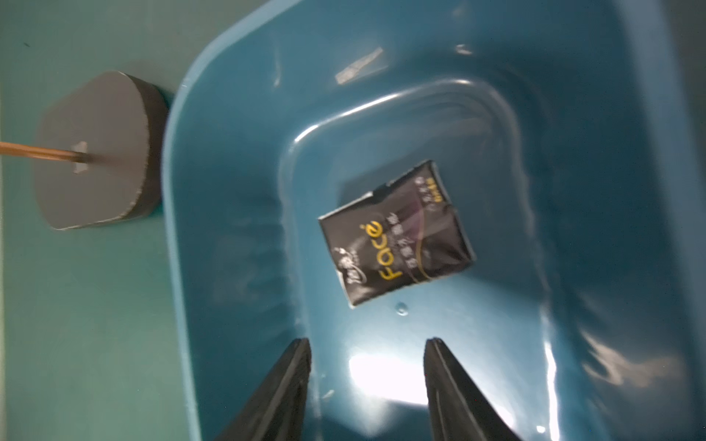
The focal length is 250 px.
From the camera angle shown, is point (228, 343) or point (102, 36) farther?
point (102, 36)

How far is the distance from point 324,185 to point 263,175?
1.46 inches

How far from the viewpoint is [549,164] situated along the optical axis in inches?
4.19

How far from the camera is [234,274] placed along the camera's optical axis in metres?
0.130

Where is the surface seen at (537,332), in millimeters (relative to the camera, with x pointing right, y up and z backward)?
(81, -48, -111)

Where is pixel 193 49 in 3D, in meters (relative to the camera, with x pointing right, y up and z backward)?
(-0.137, 0.132, -0.208)

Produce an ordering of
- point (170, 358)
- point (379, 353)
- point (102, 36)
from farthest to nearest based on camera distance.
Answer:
point (102, 36) > point (170, 358) > point (379, 353)

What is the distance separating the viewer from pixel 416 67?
0.121 m

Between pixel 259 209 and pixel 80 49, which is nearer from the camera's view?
pixel 259 209

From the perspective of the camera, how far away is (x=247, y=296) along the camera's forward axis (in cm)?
13.5

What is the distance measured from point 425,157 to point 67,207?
0.363m

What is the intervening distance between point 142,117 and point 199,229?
16.0 centimetres

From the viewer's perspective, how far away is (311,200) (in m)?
0.160

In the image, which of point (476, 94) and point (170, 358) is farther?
point (170, 358)

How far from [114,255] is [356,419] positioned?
28.3cm

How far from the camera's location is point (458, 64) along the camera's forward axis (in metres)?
0.116

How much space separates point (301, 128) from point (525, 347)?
161 millimetres

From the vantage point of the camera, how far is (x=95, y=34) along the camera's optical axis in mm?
270

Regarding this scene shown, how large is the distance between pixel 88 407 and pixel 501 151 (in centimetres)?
46.2

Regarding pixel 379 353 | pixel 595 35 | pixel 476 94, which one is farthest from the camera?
pixel 379 353

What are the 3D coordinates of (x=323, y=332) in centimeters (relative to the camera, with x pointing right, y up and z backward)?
(-2.1, -6.7, -15.6)

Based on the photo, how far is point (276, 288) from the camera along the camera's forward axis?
0.152m

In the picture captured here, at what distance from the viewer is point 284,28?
0.322ft
